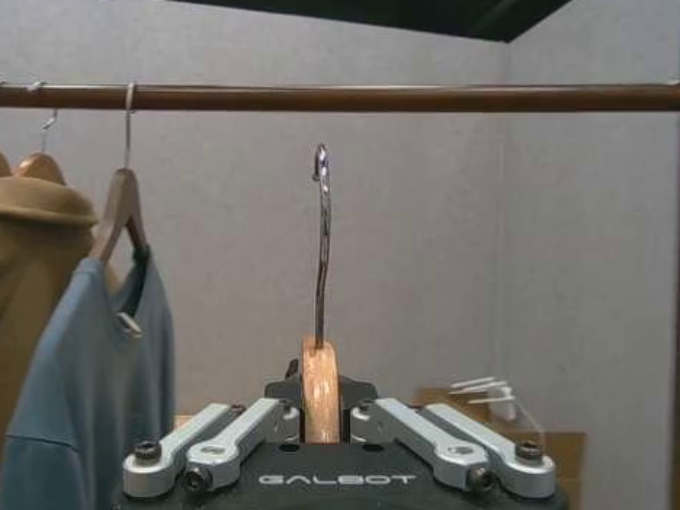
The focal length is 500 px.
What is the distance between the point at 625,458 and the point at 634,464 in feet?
0.058

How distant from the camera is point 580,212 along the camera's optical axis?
3.720ft

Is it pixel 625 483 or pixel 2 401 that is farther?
pixel 625 483

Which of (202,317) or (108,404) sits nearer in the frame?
(108,404)

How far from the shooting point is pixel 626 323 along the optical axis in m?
1.096

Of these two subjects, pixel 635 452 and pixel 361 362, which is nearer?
pixel 635 452

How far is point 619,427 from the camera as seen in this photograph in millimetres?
1101

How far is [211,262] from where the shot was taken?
1.730 metres

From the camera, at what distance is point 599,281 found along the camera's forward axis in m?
1.128

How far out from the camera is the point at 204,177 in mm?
1653

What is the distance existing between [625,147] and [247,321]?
125.1cm

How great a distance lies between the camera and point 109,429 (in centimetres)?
44.1

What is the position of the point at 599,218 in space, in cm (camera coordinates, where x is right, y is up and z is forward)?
(55.8, 7.8, 113.7)

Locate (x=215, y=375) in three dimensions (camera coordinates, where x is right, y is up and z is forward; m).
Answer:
(-0.433, -0.420, 1.710)

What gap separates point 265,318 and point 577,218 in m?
1.083

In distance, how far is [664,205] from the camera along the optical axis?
3.502 ft

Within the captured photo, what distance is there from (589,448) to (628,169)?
604 mm
